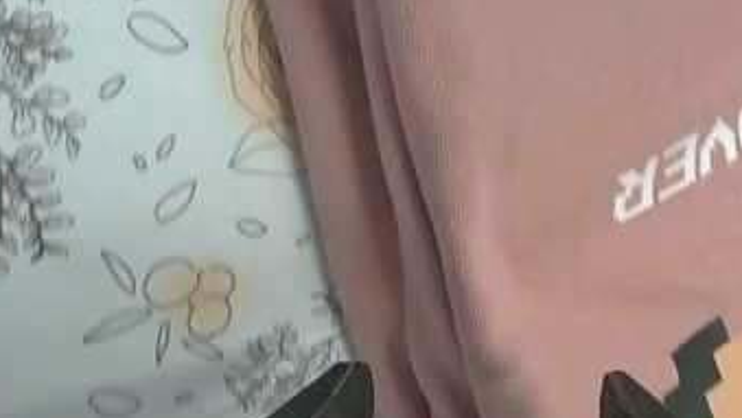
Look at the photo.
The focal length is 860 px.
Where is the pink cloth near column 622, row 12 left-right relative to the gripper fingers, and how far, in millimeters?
right: 28
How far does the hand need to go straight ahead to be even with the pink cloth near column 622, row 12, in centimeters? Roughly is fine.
7
